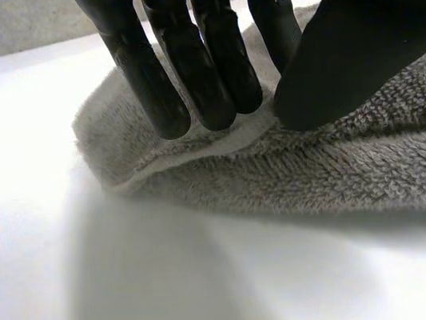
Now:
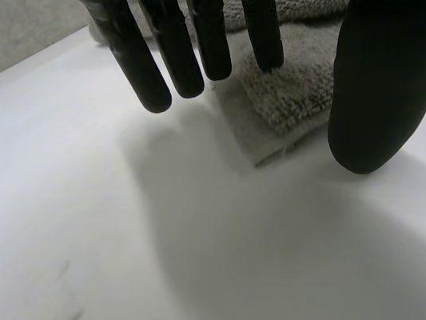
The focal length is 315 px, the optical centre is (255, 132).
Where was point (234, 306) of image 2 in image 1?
out of view
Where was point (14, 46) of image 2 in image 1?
out of view
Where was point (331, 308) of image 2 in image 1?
out of view
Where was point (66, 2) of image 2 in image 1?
[46, 15]
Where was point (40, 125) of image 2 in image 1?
out of view
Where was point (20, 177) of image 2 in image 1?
out of view
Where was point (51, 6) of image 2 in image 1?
[29, 15]
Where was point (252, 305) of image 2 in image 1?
out of view
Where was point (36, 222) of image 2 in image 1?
out of view
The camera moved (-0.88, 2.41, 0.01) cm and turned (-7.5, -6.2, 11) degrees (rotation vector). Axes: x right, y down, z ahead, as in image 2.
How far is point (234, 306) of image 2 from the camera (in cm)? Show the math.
Match in image 1: out of view, so can't triangulate
Estimated depth: about 17.0 cm
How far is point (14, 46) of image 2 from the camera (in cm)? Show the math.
Match in image 1: out of view, so can't triangulate
Estimated depth: about 53.4 cm
